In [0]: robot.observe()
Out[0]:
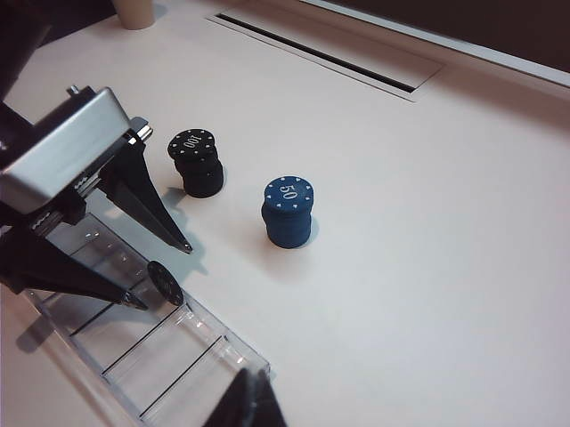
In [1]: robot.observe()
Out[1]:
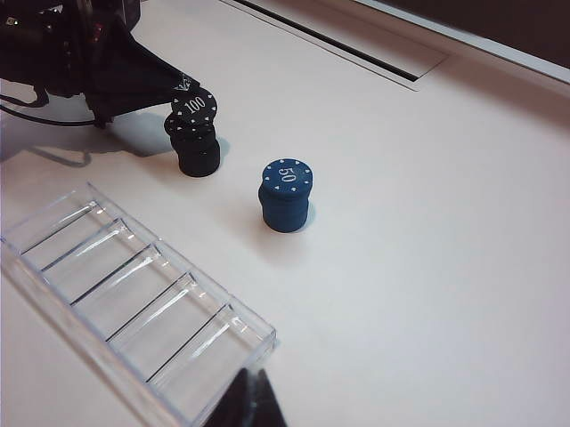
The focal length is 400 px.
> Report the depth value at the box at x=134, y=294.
0.300 m.
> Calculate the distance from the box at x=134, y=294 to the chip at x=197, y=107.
0.168 m.
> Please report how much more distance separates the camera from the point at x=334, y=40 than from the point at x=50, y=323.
0.289 m.
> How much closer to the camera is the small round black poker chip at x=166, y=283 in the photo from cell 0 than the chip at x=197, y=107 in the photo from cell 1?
0.065 m.
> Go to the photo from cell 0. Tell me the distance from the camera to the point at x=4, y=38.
0.232 m.
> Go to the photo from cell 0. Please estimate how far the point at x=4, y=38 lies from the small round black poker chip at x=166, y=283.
0.180 m.
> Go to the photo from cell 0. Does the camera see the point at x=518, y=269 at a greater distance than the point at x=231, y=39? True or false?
False.
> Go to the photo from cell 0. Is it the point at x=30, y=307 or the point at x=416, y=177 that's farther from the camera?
The point at x=416, y=177.
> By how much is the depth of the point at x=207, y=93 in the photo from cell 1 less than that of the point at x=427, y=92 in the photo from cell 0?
0.145 m.
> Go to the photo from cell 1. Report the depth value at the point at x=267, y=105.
0.464 m.
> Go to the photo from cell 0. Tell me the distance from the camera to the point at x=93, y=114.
0.196 m.
